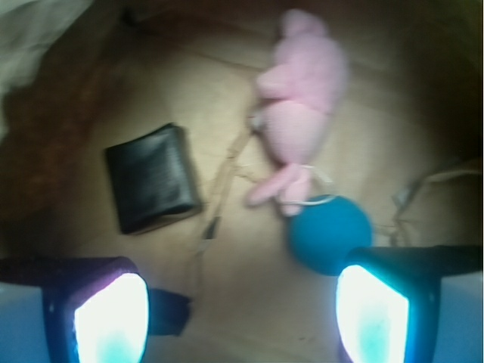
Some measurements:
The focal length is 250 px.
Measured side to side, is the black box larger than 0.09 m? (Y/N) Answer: N
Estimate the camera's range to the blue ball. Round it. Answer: about 0.12 m
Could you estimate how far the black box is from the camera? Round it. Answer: about 0.13 m
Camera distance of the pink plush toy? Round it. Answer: about 0.12 m
